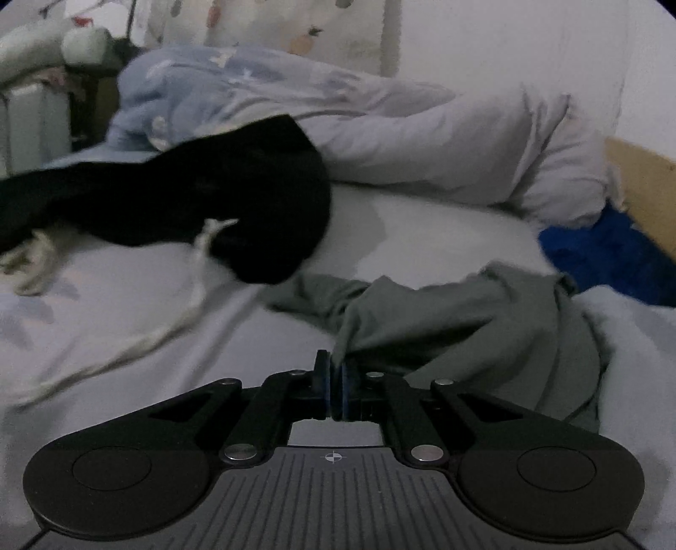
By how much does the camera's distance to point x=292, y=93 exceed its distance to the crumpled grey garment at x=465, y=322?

512 millimetres

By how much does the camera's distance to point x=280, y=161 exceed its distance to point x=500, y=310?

205 millimetres

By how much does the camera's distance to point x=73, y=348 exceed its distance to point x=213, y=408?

125 millimetres

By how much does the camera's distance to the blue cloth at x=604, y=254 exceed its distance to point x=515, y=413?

441 millimetres

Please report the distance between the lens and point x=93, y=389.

174 millimetres

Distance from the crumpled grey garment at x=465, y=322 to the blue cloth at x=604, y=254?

605 millimetres

